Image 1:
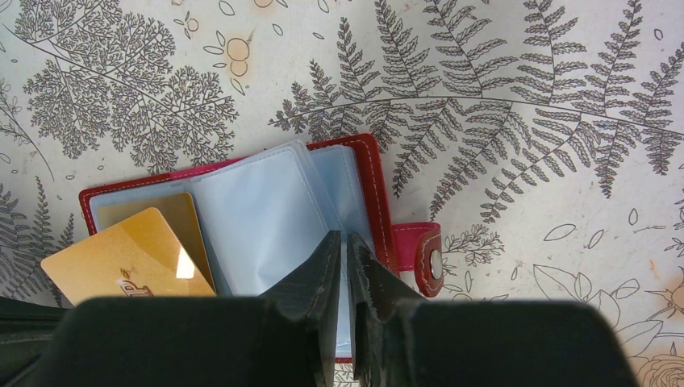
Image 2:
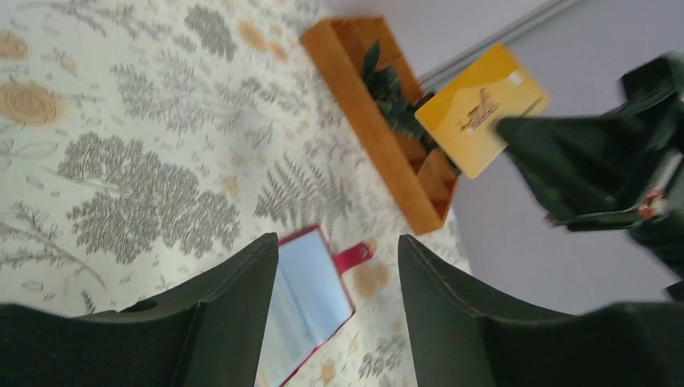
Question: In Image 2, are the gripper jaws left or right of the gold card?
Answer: left

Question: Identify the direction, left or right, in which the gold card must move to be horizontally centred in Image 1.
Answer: right

